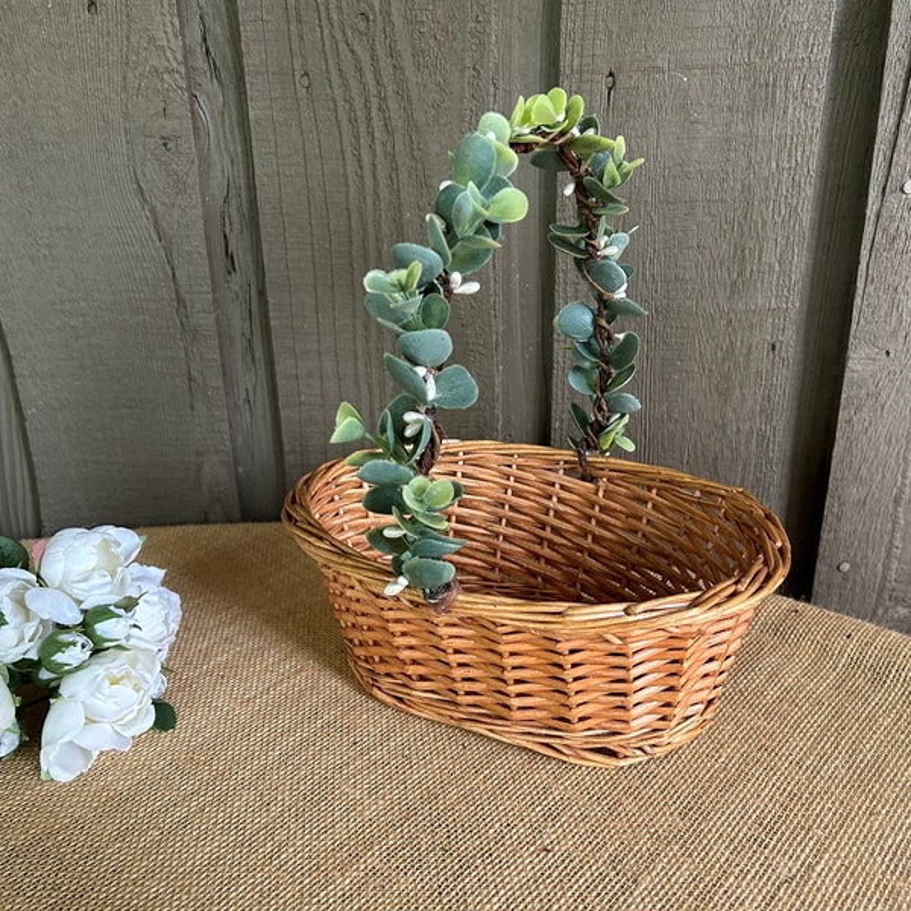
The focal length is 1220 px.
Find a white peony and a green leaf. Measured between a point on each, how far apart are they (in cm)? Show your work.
White peony: at (99, 709), depth ~ 64.6 cm
Green leaf: at (474, 160), depth ~ 58.2 cm
Offset across the image ~ 33.9 cm
Depth offset = 64.6 - 58.2 = 6.4 cm
Distance = sqrt(offset across the image**2 + depth offset**2) = sqrt(33.9**2 + 6.4**2) = 34.5 cm
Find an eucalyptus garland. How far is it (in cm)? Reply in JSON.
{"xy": [436, 298], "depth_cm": 59.1}
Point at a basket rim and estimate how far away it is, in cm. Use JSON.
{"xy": [559, 608], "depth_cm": 60.5}
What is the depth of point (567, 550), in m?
0.82
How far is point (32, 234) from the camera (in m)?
0.87
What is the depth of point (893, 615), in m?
0.86
